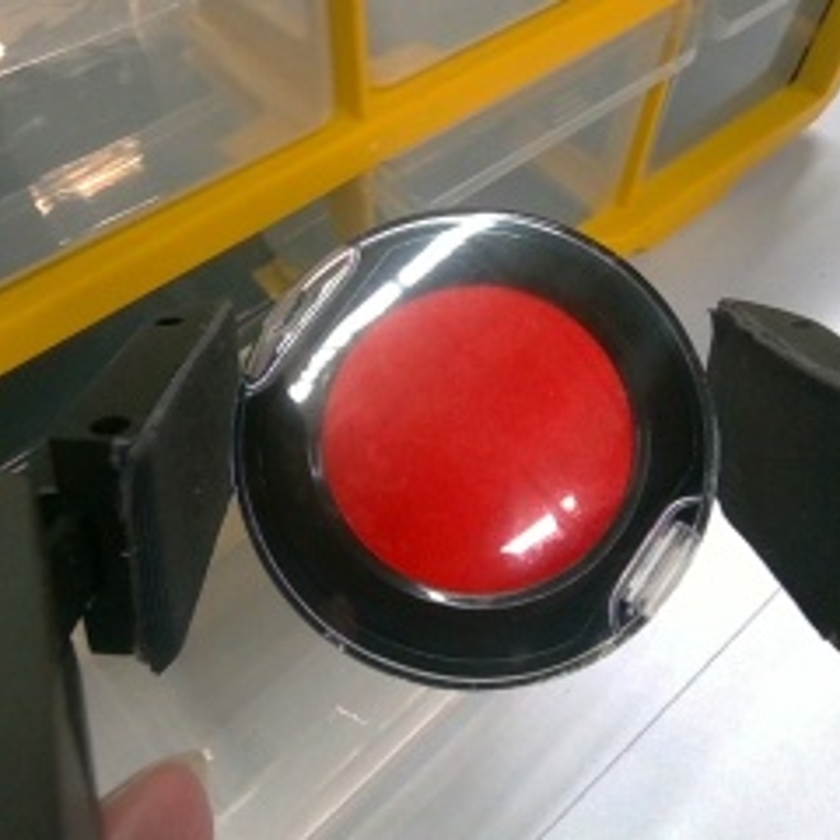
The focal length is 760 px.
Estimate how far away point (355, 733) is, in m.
0.213
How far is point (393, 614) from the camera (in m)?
0.088
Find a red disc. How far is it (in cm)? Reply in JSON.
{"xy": [477, 428], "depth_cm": 9.2}
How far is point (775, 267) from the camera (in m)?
0.311
